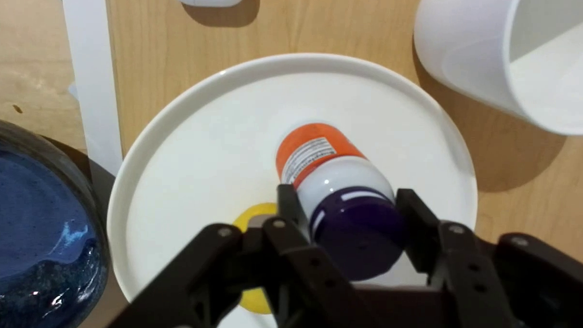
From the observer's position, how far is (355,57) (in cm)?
22.3

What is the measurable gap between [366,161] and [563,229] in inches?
8.96

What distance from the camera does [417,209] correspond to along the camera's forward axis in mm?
145

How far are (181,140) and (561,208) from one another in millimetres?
294

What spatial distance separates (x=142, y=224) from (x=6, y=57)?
142 mm

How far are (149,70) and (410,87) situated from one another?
6.23 inches

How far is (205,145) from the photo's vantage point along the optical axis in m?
0.23

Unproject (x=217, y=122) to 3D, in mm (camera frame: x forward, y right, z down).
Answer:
(222, -47, -26)

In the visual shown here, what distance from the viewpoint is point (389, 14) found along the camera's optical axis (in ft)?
0.71

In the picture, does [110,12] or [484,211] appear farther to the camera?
[484,211]

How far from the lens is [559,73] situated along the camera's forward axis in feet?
0.62

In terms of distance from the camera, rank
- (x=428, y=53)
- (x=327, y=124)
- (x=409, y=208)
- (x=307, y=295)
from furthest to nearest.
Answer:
(x=327, y=124) > (x=428, y=53) > (x=409, y=208) > (x=307, y=295)

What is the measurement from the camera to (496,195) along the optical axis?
0.27 m

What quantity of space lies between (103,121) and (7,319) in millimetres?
174

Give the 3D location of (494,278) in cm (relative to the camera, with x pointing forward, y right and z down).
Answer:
(9.3, 5.3, 3.0)

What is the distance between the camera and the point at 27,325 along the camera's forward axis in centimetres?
26.6

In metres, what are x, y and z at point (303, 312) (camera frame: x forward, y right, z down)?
(0.085, 0.003, 0.036)

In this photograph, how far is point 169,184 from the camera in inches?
9.27

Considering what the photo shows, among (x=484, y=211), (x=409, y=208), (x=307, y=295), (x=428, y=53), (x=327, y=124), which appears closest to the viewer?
(x=307, y=295)

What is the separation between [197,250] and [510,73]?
0.13 metres

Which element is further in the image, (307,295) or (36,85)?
(36,85)

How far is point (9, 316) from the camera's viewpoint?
27.0 centimetres
